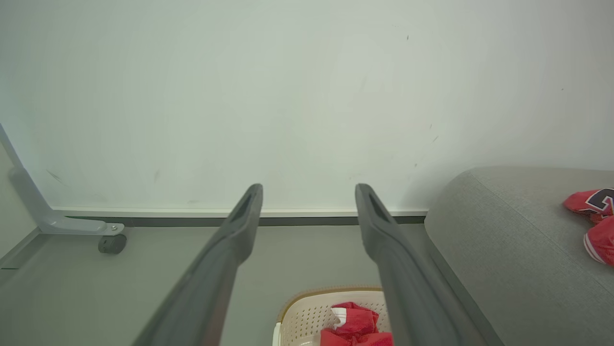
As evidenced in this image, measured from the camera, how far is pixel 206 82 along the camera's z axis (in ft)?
1.668

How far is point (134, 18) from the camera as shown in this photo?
1.394ft

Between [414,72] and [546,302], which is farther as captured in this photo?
[414,72]

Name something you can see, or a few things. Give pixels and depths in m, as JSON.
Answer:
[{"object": "basket", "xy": [307, 312], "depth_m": 0.467}]

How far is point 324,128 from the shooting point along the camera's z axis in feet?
1.989

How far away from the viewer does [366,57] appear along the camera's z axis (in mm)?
525

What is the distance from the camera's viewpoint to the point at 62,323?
45.4 cm

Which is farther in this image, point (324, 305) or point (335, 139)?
point (335, 139)

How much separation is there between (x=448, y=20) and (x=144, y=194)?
89.2 centimetres

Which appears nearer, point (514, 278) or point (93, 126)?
point (514, 278)

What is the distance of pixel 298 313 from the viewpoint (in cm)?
45.7

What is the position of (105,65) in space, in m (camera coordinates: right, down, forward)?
(-0.431, -0.254, 0.460)

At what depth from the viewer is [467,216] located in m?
0.545

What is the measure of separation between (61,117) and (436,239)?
0.990 meters

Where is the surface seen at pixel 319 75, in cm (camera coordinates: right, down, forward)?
(2.6, -25.5, 53.4)

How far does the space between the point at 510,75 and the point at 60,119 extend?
1136 millimetres

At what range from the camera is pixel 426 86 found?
0.579 meters

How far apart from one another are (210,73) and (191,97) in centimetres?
7.3
